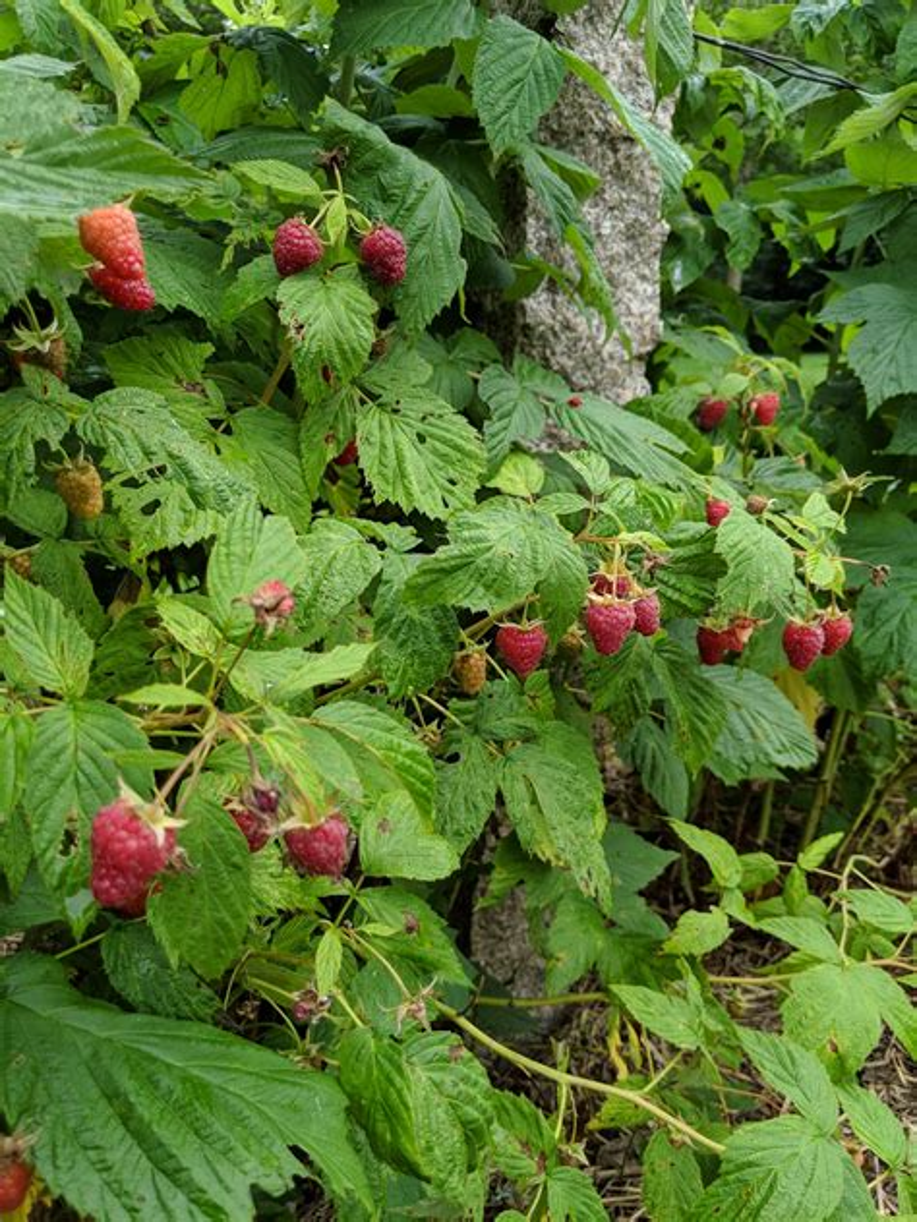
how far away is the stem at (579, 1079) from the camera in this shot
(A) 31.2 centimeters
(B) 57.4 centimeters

B

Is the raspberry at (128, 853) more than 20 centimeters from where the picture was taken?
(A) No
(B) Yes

B

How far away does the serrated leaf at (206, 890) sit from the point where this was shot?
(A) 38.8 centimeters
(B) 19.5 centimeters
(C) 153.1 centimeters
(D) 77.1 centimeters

A

